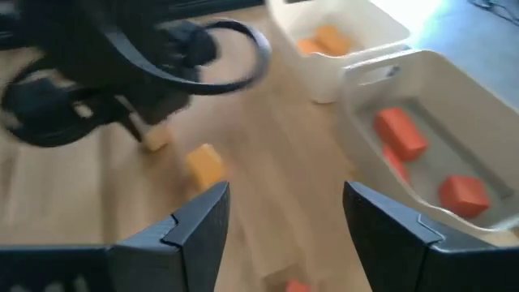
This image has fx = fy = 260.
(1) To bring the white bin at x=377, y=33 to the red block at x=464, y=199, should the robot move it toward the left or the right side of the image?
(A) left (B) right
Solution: B
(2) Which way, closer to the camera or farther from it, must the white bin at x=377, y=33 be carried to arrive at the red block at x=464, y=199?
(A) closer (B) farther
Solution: A
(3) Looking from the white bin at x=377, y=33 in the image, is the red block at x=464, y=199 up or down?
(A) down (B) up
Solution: A
